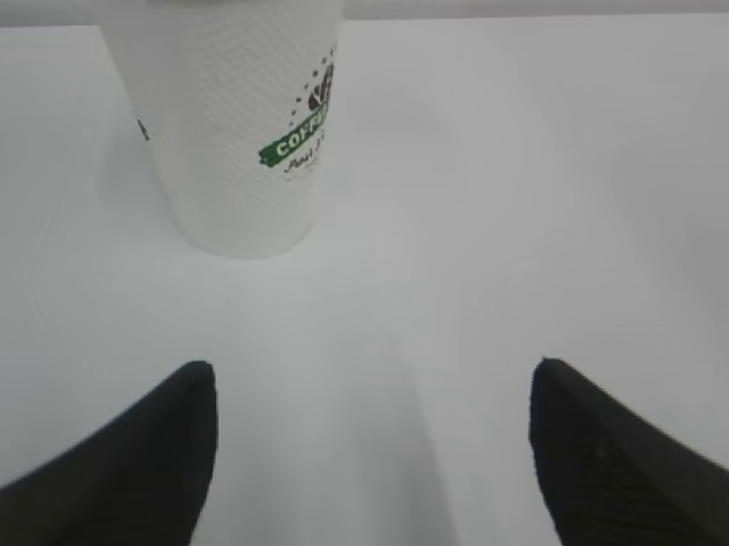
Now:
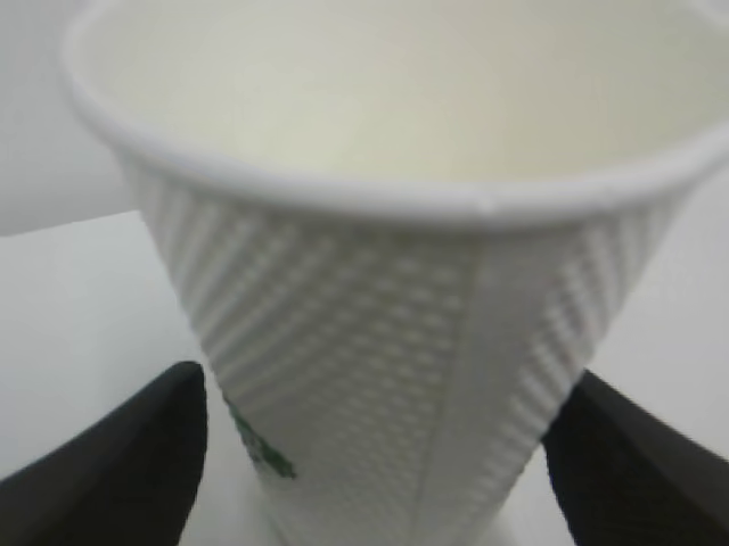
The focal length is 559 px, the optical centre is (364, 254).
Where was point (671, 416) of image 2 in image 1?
[437, 176]
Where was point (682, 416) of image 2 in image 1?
[444, 177]
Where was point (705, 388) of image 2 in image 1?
[469, 168]
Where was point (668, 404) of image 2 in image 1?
[440, 171]
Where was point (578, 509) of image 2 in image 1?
on the gripper
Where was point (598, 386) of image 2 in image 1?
on the gripper
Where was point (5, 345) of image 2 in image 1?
[76, 77]
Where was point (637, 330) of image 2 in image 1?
[452, 137]
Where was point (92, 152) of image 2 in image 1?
out of view
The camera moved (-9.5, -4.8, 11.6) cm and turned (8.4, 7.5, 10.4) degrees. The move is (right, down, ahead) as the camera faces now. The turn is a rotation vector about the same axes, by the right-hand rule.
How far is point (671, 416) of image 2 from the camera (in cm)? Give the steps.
Same point in image 1: (437, 176)
Lens distortion: small
Without the rotation = (437, 176) rotated by (-8.4, -7.5, -10.4) degrees = (356, 253)
Parallax in x = 356 − 671 = -315 px
Pixels from centre = 356 − 364 = -8 px
Depth = (focal length × move right − pixels from centre × move ahead) / parallax = (559 × (-9.5) − (-8) × 11.6) / (-315) = (-5310.5 − (-92.8)) / (-315) = -5217.7 / (-315) = 16.6 cm
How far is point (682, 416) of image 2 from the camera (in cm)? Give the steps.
Same point in image 1: (444, 177)
Lens distortion: small
Without the rotation = (444, 177) rotated by (-8.4, -7.5, -10.4) degrees = (363, 253)
Parallax in x = 363 − 682 = -319 px
Pixels from centre = 363 − 364 = -1 px
Depth = (focal length × move right − pixels from centre × move ahead) / parallax = (559 × (-9.5) − (-1) × 11.6) / (-319) = (-5310.5 − (-11.6)) / (-319) = -5298.9 / (-319) = 16.6 cm
